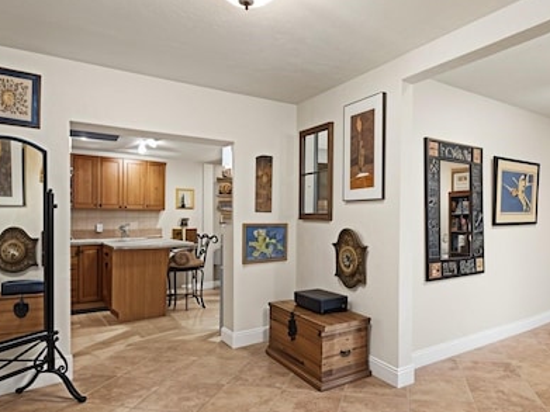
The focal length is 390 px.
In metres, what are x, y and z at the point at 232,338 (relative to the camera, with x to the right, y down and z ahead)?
(-0.38, 1.28, 3.83)

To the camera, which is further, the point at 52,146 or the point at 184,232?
the point at 184,232

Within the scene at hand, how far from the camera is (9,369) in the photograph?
311cm

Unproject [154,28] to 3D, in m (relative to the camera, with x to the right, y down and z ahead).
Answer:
(-0.72, -1.10, 2.66)

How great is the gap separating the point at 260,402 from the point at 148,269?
10.0 ft

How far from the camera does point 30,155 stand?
2972 millimetres

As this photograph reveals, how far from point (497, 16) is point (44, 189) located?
3.13 metres

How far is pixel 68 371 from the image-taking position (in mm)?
3232

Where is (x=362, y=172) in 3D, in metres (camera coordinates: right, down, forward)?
(0.73, -0.27, 3.15)

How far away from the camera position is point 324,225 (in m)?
3.67

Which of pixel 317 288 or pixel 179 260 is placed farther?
pixel 179 260

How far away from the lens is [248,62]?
310 cm

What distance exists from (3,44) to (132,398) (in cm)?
259

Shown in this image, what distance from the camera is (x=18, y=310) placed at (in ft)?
9.47

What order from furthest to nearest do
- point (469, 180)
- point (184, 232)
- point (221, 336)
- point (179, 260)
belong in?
point (184, 232) > point (179, 260) > point (221, 336) > point (469, 180)

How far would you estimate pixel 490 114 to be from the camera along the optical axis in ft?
11.9

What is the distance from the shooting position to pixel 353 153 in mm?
3252

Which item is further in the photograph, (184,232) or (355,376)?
(184,232)

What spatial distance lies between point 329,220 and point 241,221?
890mm

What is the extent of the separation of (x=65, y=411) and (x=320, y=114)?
302cm

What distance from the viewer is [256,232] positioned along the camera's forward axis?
156 inches

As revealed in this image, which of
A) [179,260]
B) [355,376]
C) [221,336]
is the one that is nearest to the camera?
[355,376]

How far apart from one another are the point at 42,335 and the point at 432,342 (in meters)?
2.97
